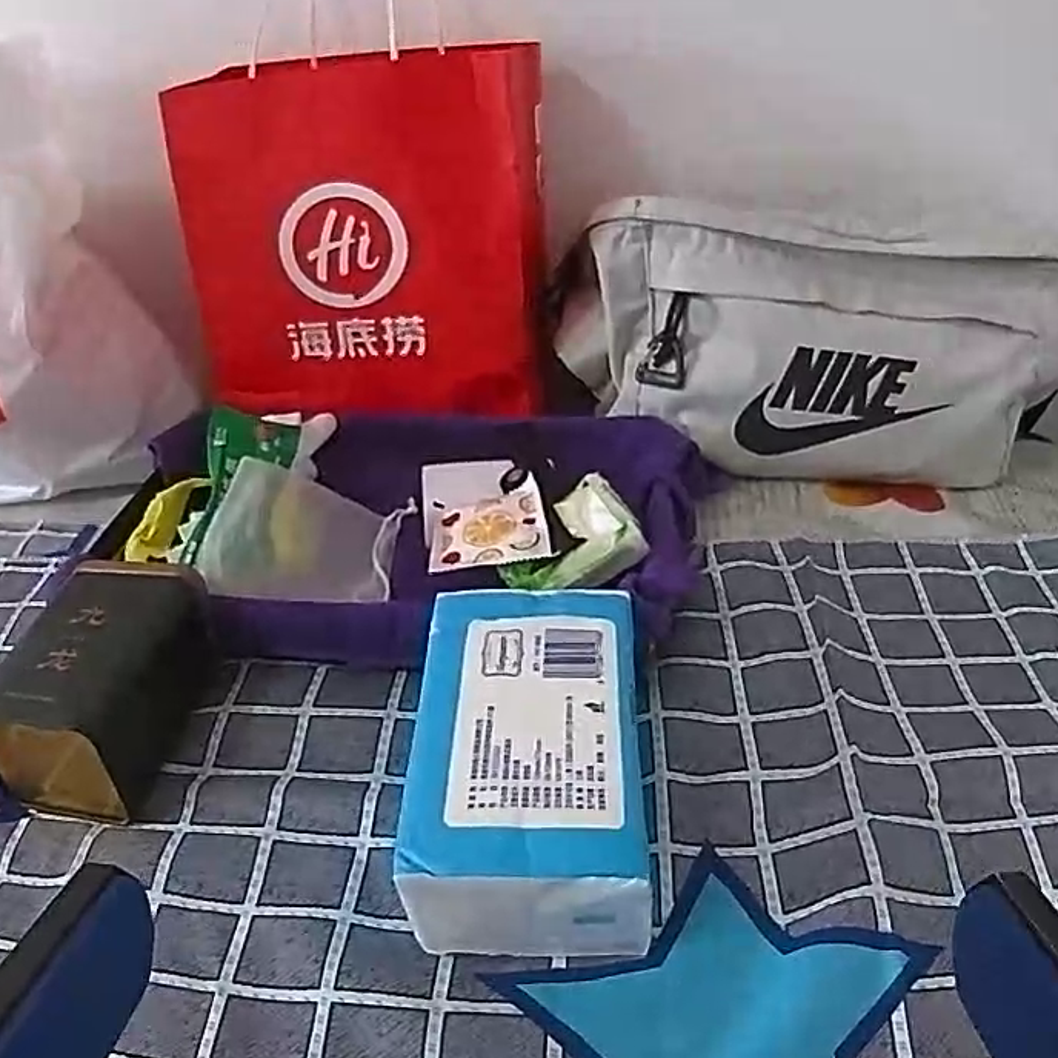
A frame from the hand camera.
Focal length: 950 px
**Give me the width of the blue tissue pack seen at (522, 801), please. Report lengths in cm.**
approx. 8.7 cm

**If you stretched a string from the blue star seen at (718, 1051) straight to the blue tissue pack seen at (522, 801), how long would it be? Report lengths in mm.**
approx. 115 mm

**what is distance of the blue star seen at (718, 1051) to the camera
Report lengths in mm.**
approx. 306 mm

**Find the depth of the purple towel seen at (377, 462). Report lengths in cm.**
approx. 62.4 cm

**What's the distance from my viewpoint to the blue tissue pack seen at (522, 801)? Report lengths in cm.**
approx. 33.4 cm

